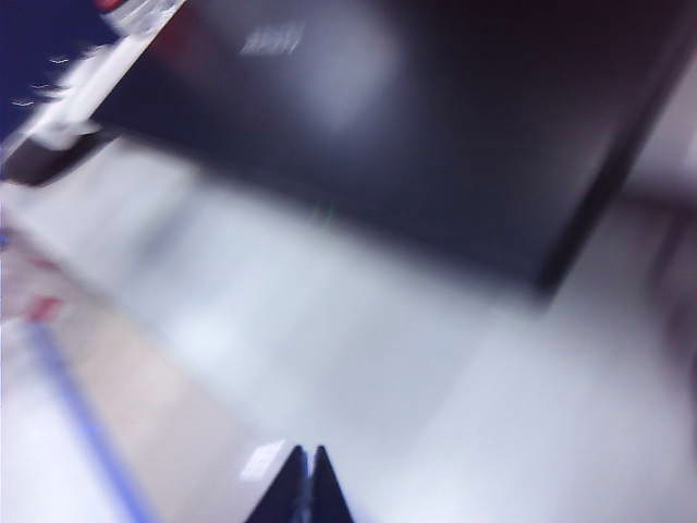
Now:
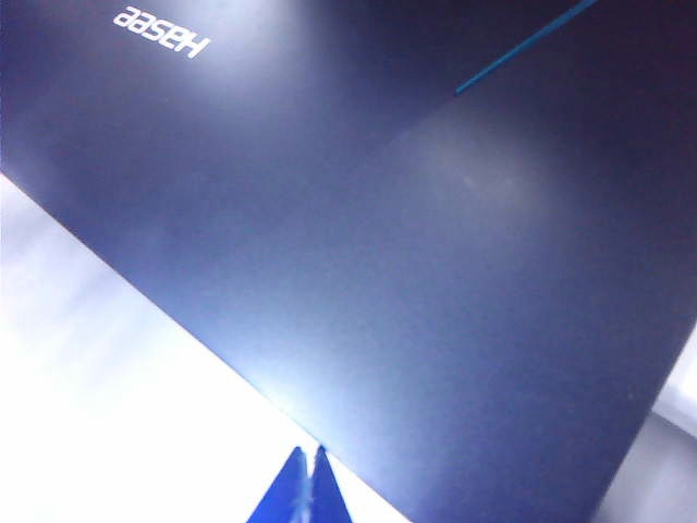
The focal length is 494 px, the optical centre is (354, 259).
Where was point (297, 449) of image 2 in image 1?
on the gripper
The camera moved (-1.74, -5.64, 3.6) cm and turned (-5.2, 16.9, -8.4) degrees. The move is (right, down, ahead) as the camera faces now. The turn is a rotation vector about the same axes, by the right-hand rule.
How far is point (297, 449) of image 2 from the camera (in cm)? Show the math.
In image 1: it moves with the camera, so can't triangulate
Depth by eye ≈ 9.1 cm
